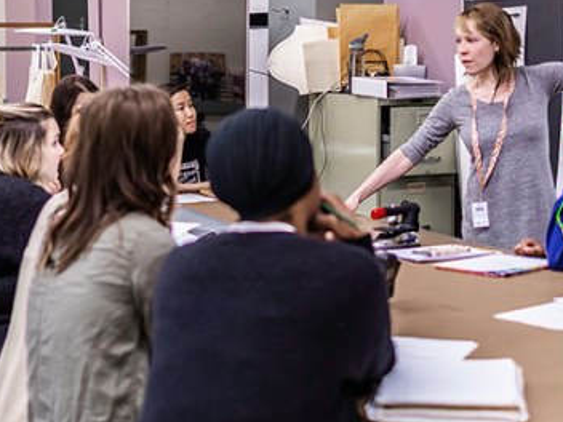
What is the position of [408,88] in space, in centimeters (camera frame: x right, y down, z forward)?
(54, -53, 479)

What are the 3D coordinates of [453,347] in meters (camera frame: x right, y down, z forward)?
(0.33, 0.26, 2.13)

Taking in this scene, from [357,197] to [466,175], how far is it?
1.18 meters

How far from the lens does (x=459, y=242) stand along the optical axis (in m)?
3.37

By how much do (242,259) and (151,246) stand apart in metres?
0.36

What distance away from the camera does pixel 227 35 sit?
6.18 m

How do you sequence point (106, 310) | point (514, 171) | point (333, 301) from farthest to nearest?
point (514, 171) → point (106, 310) → point (333, 301)

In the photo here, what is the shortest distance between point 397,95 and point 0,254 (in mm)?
2619

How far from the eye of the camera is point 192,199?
4.20m

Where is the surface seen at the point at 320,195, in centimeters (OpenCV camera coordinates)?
(6, -3, 183)

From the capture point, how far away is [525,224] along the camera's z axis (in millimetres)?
3661

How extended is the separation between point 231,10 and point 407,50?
1338 millimetres

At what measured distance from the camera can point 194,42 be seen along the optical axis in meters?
6.56

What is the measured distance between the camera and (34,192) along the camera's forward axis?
2.49m

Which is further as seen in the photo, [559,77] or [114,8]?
[114,8]

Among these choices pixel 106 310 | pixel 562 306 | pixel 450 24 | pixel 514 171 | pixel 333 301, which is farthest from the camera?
pixel 450 24

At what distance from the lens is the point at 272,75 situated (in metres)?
5.60

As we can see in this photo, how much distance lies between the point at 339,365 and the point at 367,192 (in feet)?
6.83

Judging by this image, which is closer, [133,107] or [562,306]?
[133,107]

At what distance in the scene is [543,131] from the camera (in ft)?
12.1

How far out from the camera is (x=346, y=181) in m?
5.14

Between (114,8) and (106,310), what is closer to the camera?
(106,310)

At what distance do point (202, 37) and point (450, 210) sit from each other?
2180 millimetres
